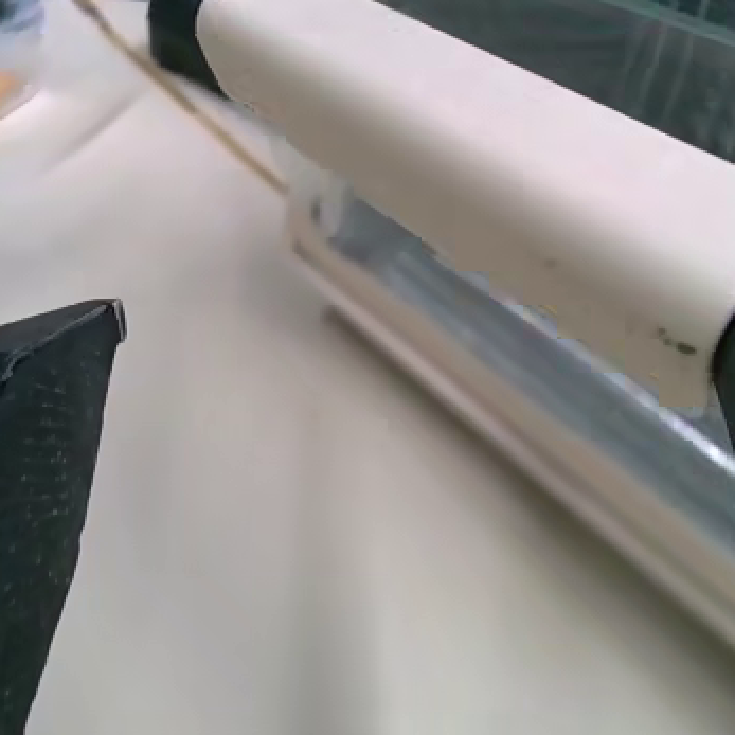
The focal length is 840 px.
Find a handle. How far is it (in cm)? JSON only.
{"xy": [505, 176], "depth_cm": 11.1}
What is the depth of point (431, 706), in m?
0.19
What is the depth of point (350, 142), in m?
0.13
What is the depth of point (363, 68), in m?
0.13
